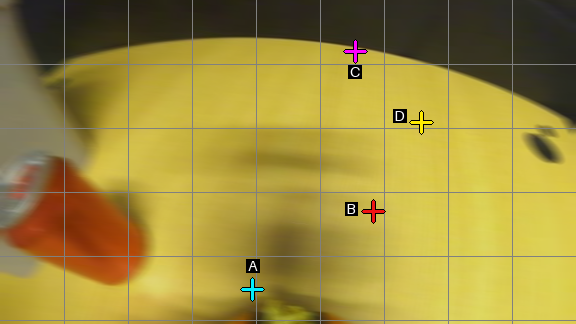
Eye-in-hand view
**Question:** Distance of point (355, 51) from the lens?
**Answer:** About 34.6 cm from the camera.

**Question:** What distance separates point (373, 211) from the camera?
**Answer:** That's 19.2 cm.

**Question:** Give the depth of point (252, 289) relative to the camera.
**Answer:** I'd say 15.7 cm.

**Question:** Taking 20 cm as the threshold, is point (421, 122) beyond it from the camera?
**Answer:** Yes

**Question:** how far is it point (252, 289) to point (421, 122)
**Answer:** ~23.6 cm

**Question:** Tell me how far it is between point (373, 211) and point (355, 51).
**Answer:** Close to 26.8 cm.

